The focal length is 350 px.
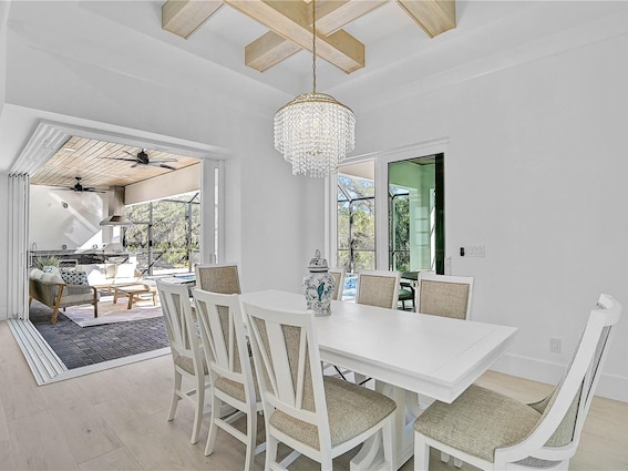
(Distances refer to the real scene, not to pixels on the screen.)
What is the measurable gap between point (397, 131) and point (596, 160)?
6.04 feet

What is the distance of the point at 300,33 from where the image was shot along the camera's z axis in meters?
2.81

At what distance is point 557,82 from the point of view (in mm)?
2837

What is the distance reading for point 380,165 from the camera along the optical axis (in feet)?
13.7

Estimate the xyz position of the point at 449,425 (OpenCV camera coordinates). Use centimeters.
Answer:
(55, 78, 142)

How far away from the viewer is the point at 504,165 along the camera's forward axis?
10.2 feet

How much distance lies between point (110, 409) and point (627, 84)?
4454 millimetres

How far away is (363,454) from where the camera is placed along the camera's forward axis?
1665mm

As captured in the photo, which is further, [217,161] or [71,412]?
[217,161]

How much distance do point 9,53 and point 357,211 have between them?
359 cm

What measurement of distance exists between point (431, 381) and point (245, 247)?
325cm

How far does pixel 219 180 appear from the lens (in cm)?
441

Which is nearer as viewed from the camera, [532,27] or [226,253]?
[532,27]

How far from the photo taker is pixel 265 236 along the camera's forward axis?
4481 mm

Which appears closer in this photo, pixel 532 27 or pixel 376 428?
pixel 376 428

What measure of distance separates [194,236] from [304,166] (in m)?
5.78

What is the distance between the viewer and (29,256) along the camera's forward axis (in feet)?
18.1

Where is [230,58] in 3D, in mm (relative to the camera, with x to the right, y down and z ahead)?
(-794, -1700, 3360)

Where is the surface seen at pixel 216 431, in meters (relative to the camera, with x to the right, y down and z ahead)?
(-0.57, 1.14, 2.04)

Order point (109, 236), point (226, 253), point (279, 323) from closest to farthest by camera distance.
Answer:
point (279, 323)
point (226, 253)
point (109, 236)

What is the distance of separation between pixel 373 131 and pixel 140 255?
283 inches

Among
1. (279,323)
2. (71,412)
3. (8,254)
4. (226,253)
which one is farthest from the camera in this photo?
(8,254)

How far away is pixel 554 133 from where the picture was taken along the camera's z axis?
2.85 m
